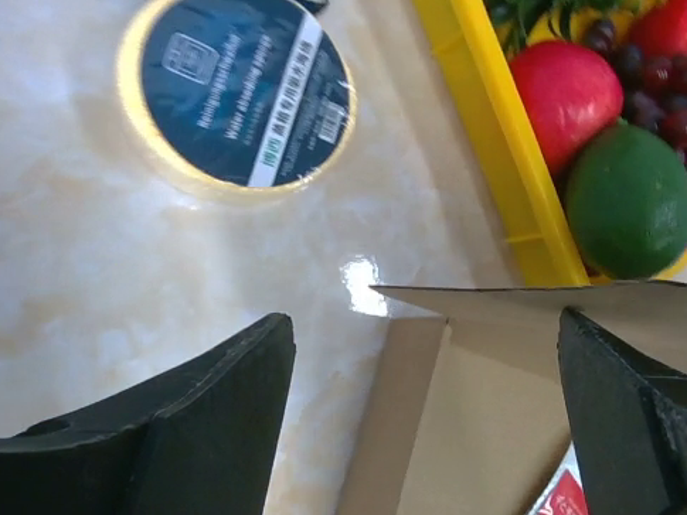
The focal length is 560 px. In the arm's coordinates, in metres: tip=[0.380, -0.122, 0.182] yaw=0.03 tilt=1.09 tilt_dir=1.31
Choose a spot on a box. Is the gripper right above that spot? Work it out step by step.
Box: pixel (463, 435)
Spot straight below the gripper: (279, 332)
Gap right in the image ≈ 0.116 m
Gap up in the image ≈ -0.063 m
Image right, in the arm's axes = (cos(yaw), sin(yaw)) = (cos(0.03), sin(0.03)) = (1.000, 0.030)
Image up, in the arm's axes = (-sin(yaw), cos(yaw)) = (-0.030, 1.000)
Move = gap right * image right + gap up * image up = 0.116 * (1.000, 0.030) + (-0.063) * (-0.030, 1.000) = (0.118, -0.060) m
Target = tip + move = (0.380, -0.122) + (0.118, -0.060) = (0.498, -0.182) m
Length of the move = sqrt(0.118^2 + (-0.060)^2) = 0.132 m
Lined up (within 0.02 m)? 0.132 >= 0.02, so no
